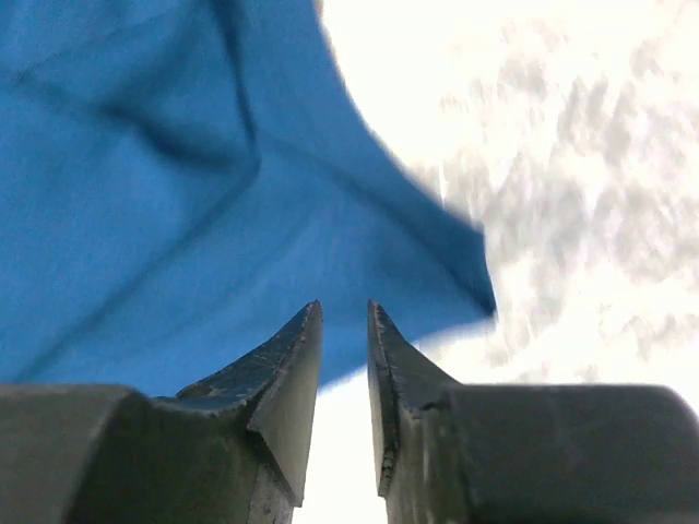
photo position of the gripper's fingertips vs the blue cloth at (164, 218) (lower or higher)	lower
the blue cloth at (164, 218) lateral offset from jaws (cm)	7.5 left
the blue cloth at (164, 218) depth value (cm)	17.7
